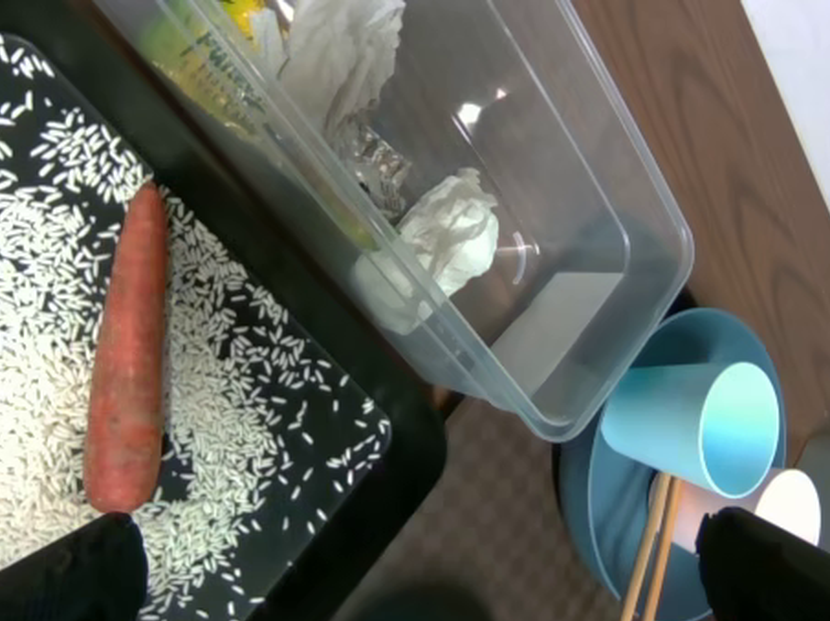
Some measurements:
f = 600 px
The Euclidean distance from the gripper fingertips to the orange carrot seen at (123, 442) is 171 mm.
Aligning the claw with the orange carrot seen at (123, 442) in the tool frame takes 112 mm to the left and 65 mm down.
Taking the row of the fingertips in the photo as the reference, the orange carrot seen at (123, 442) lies above it.
